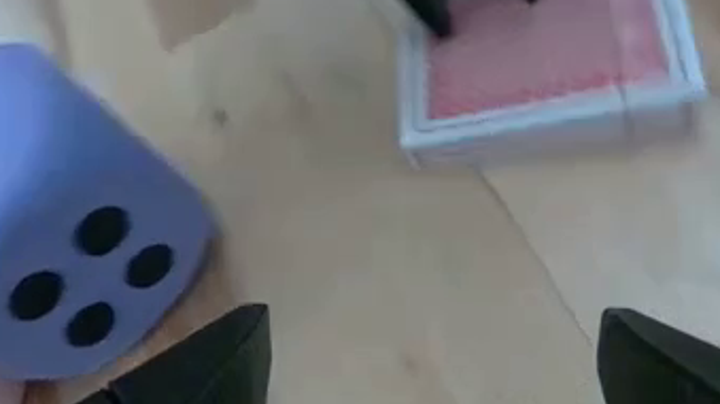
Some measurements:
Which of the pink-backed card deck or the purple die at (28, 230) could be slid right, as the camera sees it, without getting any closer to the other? The pink-backed card deck
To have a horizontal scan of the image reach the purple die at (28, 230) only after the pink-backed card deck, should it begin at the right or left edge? Right
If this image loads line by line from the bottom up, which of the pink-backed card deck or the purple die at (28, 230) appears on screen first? The purple die
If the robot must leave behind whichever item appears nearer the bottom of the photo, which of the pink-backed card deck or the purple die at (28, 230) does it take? The pink-backed card deck
